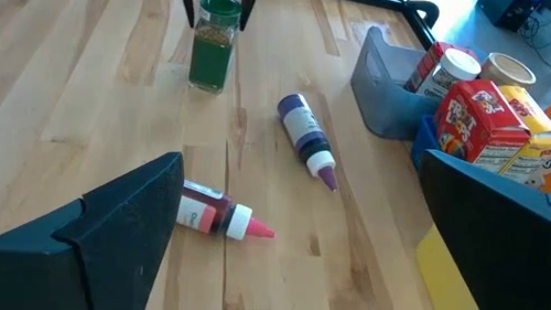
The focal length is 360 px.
**For alignment with the yellow bin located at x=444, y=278, would you move the gripper left or right?**
right

**alignment move for the green jar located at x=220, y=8 (centimeters)?**
6.8 centimetres to the left, then 2.5 centimetres up

**Horizontal alignment with the lid located at x=461, y=65 requires moving which way, left or right?**
right

**how far left or right do the fingers have to go to be in line with the red-capped bottle
Report lengths in centimeters.**
6.5 centimetres to the left

